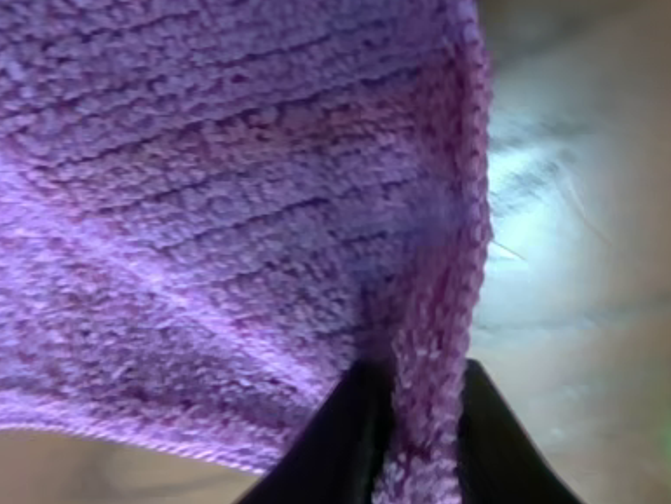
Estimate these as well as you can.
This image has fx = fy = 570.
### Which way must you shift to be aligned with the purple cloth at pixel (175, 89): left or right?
left

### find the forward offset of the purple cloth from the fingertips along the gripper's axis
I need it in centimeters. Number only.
0.9

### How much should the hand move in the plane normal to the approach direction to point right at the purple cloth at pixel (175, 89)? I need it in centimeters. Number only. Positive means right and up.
-3.4, 5.1

